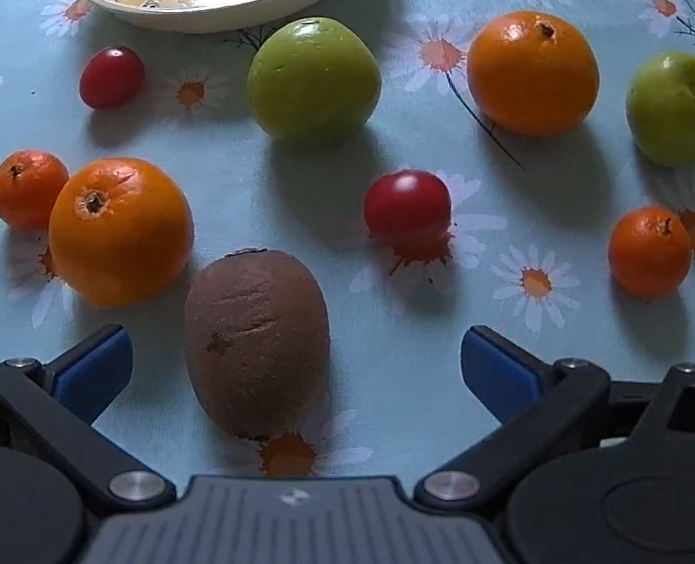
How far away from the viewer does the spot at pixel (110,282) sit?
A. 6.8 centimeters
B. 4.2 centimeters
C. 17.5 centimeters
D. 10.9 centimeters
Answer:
C
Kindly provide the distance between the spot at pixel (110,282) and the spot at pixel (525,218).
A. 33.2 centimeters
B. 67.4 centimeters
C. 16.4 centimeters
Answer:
C
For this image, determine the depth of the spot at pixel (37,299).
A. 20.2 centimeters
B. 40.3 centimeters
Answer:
A
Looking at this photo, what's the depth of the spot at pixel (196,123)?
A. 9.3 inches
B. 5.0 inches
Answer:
A
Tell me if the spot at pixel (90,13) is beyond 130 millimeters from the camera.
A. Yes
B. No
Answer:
A
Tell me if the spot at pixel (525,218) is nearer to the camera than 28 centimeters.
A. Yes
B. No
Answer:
A
